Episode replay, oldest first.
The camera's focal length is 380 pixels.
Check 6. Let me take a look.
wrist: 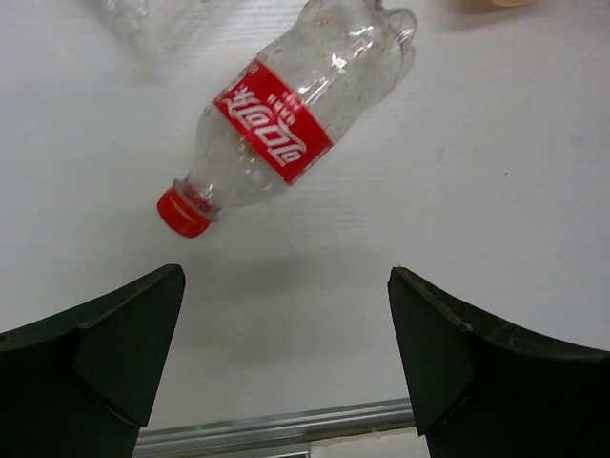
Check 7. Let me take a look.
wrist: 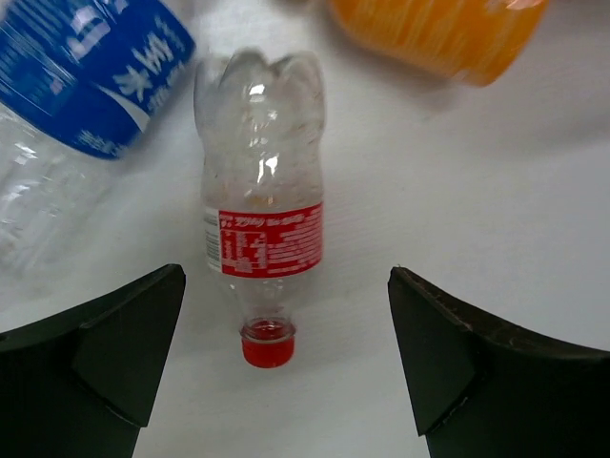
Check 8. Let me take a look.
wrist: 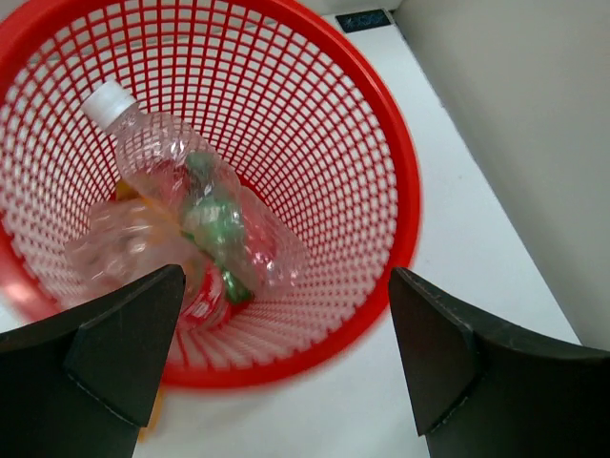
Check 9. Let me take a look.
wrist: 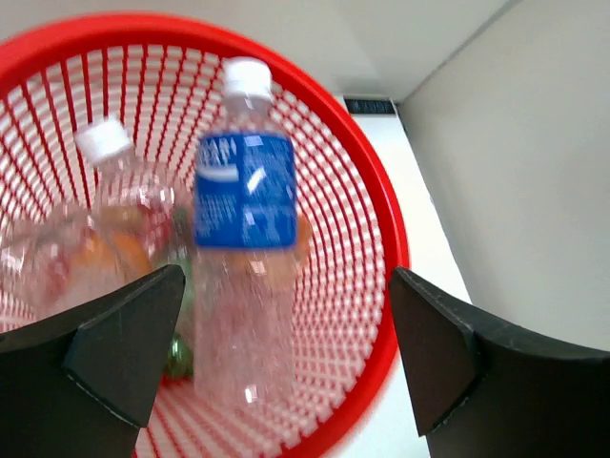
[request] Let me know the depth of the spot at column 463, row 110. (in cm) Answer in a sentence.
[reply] The distance between the lens and the spot at column 463, row 110 is 57.7 cm.
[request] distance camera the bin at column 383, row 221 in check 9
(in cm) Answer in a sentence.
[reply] The camera is separated from the bin at column 383, row 221 in check 9 by 29.1 cm.
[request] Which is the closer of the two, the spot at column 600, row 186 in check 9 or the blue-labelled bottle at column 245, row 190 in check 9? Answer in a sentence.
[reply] Comparing how far the spot at column 600, row 186 in check 9 and the blue-labelled bottle at column 245, row 190 in check 9 are from the camera, the nearer is the blue-labelled bottle at column 245, row 190 in check 9.
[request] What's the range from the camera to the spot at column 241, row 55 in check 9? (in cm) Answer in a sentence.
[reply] The spot at column 241, row 55 in check 9 appears at a camera distance of 28.5 cm.
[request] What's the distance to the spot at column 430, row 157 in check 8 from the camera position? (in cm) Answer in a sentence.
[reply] The spot at column 430, row 157 in check 8 lies at roughly 56.4 cm from the camera.
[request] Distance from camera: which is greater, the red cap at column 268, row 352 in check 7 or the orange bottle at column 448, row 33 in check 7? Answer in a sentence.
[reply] Between the orange bottle at column 448, row 33 in check 7 and the red cap at column 268, row 352 in check 7, the one that lies farther from the camera is the red cap.
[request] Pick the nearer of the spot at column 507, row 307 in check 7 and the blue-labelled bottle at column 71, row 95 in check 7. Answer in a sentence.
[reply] Of the spot at column 507, row 307 in check 7 and the blue-labelled bottle at column 71, row 95 in check 7, nearest the camera position is the blue-labelled bottle at column 71, row 95 in check 7.
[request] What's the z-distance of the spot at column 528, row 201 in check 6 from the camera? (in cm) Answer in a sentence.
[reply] In camera coordinates, the spot at column 528, row 201 in check 6 has a depth of 26.8 cm.
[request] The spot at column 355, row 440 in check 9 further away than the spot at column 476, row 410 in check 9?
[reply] Yes.
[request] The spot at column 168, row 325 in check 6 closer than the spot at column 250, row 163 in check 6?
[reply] Yes.
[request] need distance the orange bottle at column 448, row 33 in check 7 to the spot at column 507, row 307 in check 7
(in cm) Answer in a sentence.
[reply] A straight line from the orange bottle at column 448, row 33 in check 7 to the spot at column 507, row 307 in check 7 would be 20.7 cm long.
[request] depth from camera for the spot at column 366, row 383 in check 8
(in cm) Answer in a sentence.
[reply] The range from the camera to the spot at column 366, row 383 in check 8 is 43.0 cm.
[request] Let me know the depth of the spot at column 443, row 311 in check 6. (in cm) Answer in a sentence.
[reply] The z-distance from the camera to the spot at column 443, row 311 in check 6 is 9.5 cm.
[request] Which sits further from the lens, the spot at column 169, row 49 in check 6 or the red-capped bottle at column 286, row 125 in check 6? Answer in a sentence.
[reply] Looking at the red-capped bottle at column 286, row 125 in check 6 and the spot at column 169, row 49 in check 6, the one further back is the spot at column 169, row 49 in check 6.
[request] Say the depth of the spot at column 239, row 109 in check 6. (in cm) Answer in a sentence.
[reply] By my estimate, the spot at column 239, row 109 in check 6 is 17.2 cm from the camera.
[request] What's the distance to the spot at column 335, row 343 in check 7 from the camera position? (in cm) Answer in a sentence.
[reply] In camera coordinates, the spot at column 335, row 343 in check 7 has a depth of 26.0 cm.
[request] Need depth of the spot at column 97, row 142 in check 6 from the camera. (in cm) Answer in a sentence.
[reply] The distance between the lens and the spot at column 97, row 142 in check 6 is 21.9 cm.
